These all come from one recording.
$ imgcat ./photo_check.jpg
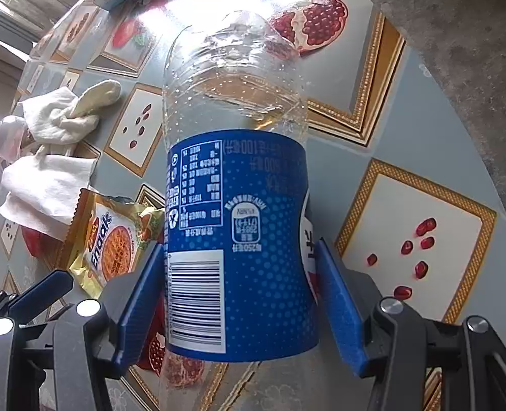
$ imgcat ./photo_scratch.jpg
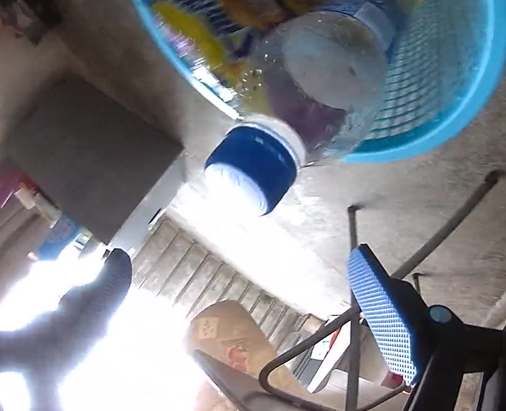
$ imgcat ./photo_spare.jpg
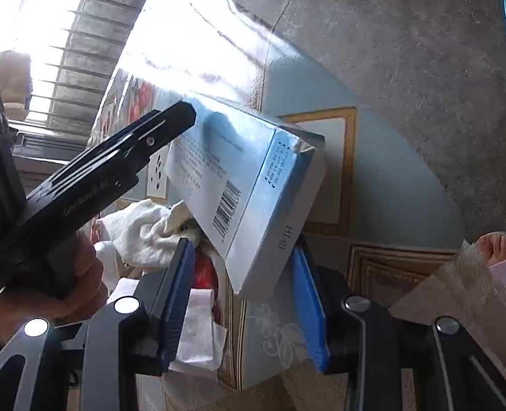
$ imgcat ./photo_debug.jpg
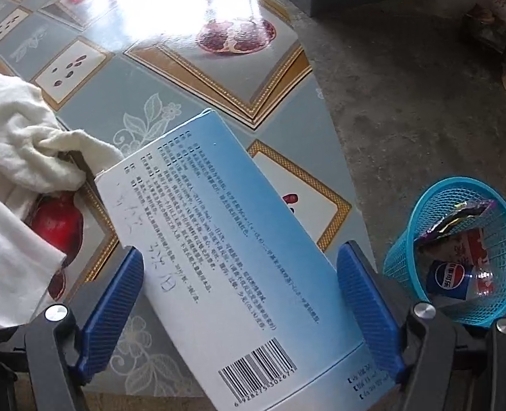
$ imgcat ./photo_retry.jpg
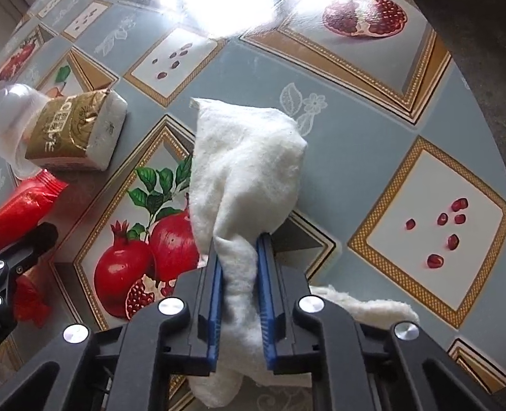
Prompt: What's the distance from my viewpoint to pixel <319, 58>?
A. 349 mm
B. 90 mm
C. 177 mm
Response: C

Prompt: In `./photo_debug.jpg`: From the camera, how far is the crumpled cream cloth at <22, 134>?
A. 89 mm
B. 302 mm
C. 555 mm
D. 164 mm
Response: D

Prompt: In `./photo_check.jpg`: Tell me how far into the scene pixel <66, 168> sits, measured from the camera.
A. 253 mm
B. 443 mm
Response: A

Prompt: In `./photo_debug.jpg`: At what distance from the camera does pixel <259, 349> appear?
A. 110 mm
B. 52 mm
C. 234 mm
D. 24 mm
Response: A

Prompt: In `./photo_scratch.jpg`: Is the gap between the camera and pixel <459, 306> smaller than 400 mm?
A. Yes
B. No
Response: B

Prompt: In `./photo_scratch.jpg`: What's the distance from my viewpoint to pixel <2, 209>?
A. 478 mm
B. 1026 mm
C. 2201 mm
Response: B

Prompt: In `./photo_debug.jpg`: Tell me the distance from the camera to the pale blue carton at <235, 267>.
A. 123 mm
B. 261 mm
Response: A

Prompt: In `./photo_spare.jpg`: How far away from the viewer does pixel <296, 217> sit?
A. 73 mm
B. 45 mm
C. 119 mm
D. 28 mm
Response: C

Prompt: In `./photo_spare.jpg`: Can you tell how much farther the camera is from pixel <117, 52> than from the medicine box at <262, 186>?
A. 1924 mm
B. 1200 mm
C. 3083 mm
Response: A

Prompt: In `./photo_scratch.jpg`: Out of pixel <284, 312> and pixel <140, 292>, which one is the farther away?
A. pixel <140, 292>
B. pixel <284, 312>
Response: B

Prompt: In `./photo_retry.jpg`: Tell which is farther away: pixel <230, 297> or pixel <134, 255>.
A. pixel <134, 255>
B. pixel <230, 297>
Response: A

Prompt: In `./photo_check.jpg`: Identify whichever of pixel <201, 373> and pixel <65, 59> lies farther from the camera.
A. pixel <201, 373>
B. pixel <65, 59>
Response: B

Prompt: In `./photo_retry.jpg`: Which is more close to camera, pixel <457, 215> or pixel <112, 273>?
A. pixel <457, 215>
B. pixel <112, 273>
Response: A

